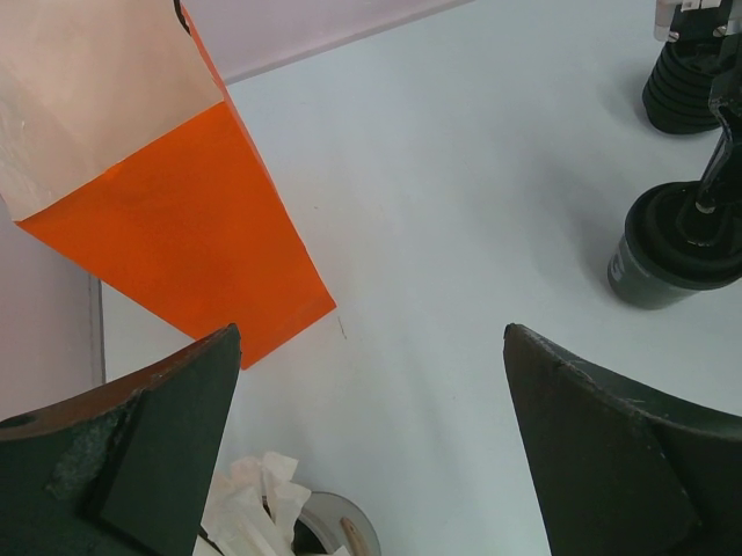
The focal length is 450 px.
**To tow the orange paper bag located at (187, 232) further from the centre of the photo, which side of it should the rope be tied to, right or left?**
left

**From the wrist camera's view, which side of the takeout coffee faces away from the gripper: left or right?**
right

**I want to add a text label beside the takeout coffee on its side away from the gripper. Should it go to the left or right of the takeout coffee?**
right

